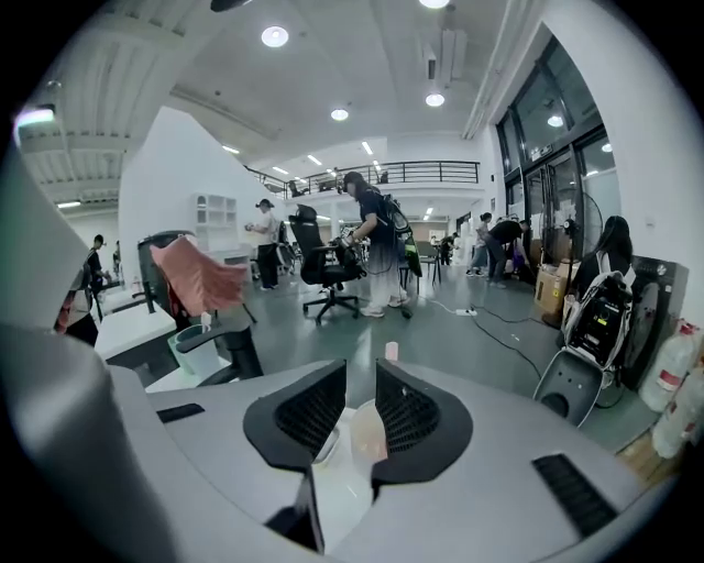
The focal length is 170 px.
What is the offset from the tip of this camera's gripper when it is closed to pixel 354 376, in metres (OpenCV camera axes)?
(-0.029, 0.511, 0.792)

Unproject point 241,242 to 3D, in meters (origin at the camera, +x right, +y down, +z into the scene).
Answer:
(-2.656, -0.855, 3.189)

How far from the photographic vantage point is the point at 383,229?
4.658 feet

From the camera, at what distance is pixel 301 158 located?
18.736ft

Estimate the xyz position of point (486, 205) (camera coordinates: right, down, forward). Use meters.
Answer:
(3.702, -2.234, 3.958)

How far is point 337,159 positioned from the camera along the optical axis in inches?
221.64

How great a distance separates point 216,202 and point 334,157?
4.85 m

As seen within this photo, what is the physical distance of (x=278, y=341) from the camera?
48.18 inches

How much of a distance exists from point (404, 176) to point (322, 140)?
132.01 inches

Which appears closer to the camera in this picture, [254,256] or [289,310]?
[289,310]

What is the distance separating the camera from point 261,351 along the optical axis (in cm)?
108.4

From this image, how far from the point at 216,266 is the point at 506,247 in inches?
192.66

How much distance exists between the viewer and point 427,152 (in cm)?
450.5

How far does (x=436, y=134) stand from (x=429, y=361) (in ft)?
21.52

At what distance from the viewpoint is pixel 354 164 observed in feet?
18.47

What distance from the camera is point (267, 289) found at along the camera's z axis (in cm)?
269.7

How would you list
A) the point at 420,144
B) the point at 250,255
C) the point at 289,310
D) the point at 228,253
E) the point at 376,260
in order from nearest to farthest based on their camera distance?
the point at 376,260, the point at 289,310, the point at 228,253, the point at 250,255, the point at 420,144

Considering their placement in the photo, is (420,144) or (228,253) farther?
(420,144)

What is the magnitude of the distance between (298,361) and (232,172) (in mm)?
4246

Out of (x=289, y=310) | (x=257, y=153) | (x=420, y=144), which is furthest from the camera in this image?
(x=257, y=153)

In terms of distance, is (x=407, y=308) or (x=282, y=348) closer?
(x=282, y=348)

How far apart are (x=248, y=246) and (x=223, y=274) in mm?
2775

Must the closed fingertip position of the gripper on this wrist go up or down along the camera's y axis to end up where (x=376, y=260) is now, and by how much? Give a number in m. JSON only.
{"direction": "up", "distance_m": 0.247}

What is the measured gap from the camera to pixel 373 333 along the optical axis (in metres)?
1.35

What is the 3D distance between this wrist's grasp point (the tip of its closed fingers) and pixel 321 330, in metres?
1.41

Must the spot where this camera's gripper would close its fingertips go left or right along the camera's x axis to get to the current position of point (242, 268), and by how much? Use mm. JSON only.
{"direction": "left", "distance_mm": 1082}

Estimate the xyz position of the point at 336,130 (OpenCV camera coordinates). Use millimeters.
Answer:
(-886, -5382, 4704)
